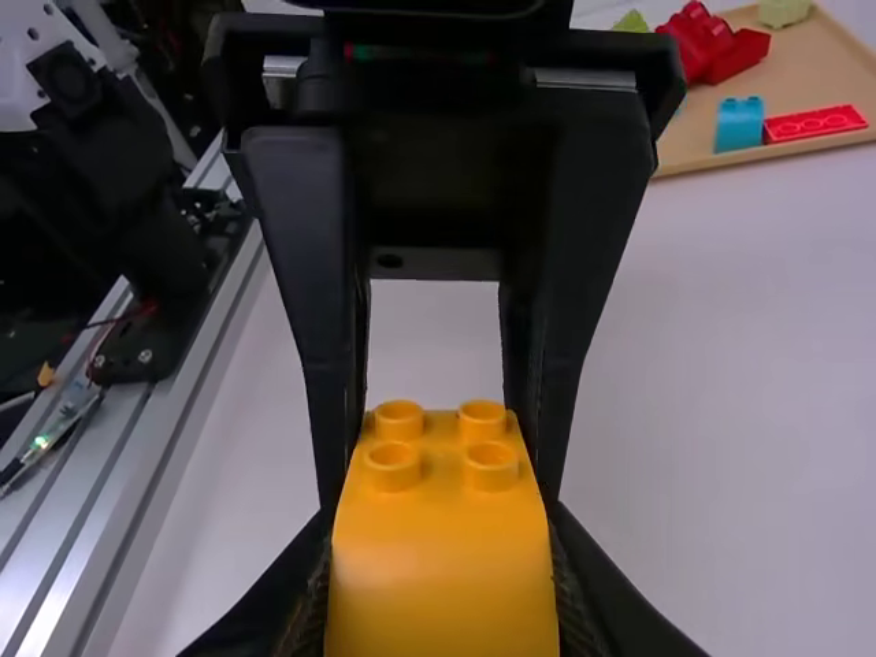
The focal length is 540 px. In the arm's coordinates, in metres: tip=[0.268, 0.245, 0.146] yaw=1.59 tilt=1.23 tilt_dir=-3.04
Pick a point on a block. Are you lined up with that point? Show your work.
Block: pixel (441, 582)
Going straight down, the gripper lands at: (443, 531)
Offset right in the image ≈ 0.003 m
Offset up in the image ≈ -0.014 m
Image right, in the arm's axes = (cos(yaw), sin(yaw)) = (cos(1.59), sin(1.59)) = (-0.019, 1.000)
Image up, in the arm's axes = (-sin(yaw), cos(yaw)) = (-1.000, -0.019)
Move = offset right · image right + offset up · image up = 0.003 · (-0.019, 1.000) + (-0.014) · (-1.000, -0.019) = (0.014, 0.003) m
Goal = tip + move = (0.268, 0.245) + (0.014, 0.003) = (0.282, 0.248) m
Distance to move = √(0.014² + 0.003²) = 0.014 m
Lined up (within 0.02 m)? 0.014 < 0.02, so yes
